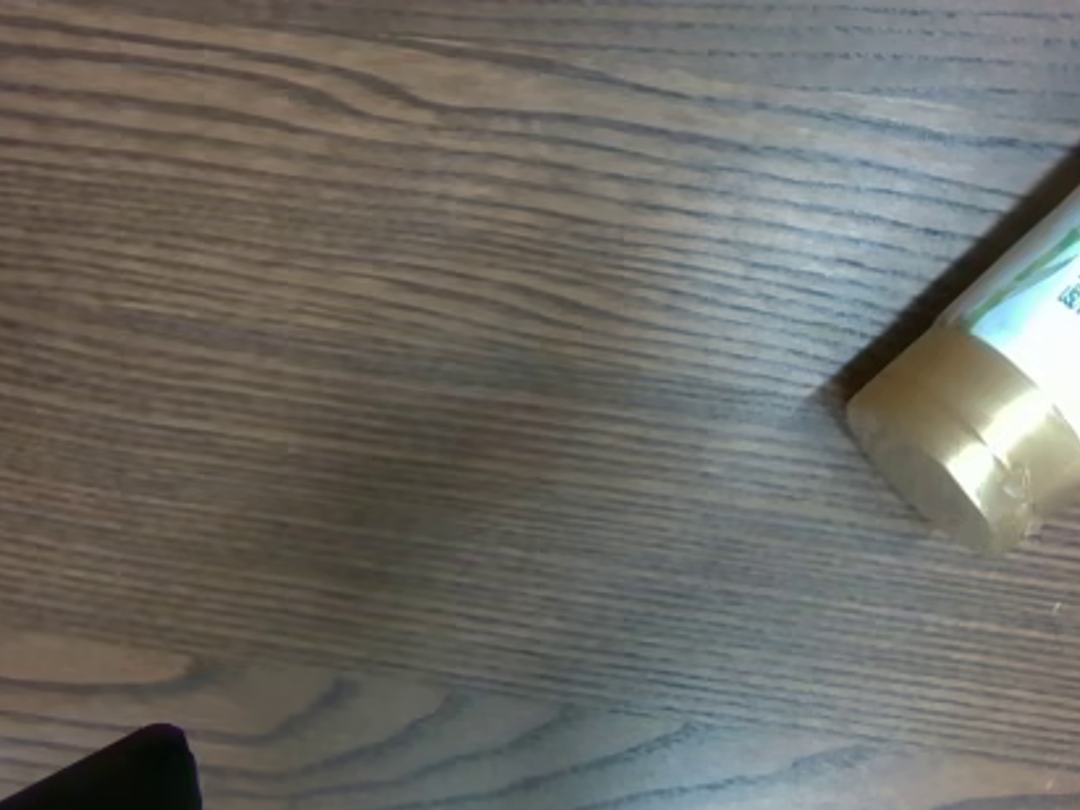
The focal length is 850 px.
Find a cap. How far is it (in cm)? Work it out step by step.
Pixel: (965, 433)
Edges: (893, 363), (1045, 515)
Apparent size = sqrt((1045 - 893)**2 + (515 - 363)**2) = 215 px
True size ~ 4.4 cm
Depth = focal length * true size / apparent size = 850 * 4.4 / 215 = 17.4 cm
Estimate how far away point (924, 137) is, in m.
0.206
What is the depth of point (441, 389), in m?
0.219
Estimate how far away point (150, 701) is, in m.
0.236
